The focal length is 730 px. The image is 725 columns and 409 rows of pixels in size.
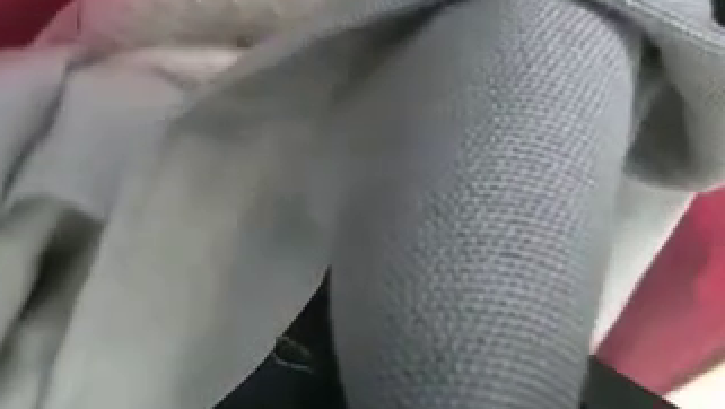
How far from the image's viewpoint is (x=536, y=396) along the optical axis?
2.51 inches

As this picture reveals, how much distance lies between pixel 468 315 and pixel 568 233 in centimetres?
1.3

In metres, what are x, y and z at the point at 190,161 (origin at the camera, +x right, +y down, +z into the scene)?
(-0.030, -0.008, 0.127)

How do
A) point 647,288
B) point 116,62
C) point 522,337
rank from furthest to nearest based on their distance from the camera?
point 647,288 > point 116,62 > point 522,337

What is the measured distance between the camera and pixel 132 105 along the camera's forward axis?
0.145 metres

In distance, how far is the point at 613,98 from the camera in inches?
2.95

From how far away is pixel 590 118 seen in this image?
0.239 ft

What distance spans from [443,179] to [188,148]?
6.7cm

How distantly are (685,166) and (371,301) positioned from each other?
5.5 cm

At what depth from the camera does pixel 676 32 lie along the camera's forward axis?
77mm

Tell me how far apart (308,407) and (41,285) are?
4.34 inches

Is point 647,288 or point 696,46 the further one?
point 647,288

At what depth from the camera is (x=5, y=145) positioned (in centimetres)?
14.4

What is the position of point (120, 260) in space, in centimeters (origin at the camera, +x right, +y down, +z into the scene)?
(-4.6, 1.0, 13.8)

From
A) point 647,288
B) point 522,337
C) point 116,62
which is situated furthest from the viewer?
point 647,288

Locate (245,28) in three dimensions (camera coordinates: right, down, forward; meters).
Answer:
(-0.023, -0.035, 0.143)

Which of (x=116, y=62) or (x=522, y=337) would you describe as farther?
(x=116, y=62)

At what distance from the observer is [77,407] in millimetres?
146

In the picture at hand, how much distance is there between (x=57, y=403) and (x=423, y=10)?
112 millimetres

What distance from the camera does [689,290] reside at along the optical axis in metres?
0.222

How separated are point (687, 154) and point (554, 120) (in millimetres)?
38

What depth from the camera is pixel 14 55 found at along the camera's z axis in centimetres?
14.9
